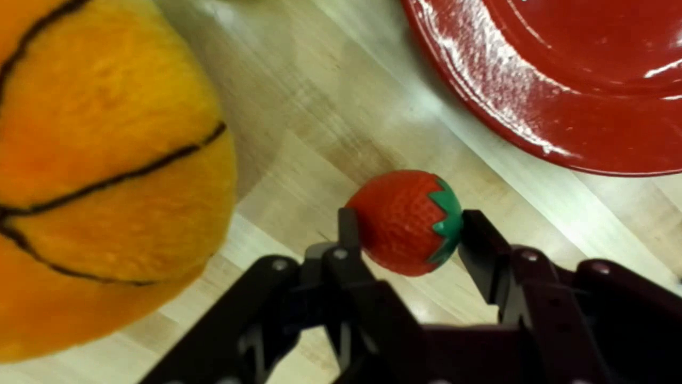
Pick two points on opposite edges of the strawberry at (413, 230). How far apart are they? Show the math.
Actual span ≈ 4.4 cm
Edge pixels: (388, 172), (431, 272)
Apparent span = √((431 − 388)² + (272 − 172)²) = 109 px
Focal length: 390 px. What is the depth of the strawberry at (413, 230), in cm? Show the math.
Distance from the camera = focal length × actual span ÷ apparent span = 390 × 4.4 ÷ 109 = 15.7 cm
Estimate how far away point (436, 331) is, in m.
0.092
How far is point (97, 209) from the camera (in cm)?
10.2
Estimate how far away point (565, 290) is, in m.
0.099
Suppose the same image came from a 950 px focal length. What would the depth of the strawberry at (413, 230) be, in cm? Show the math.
Distance from the camera = focal length × actual span ÷ apparent span = 950 × 4.4 ÷ 109 = 38.3 cm
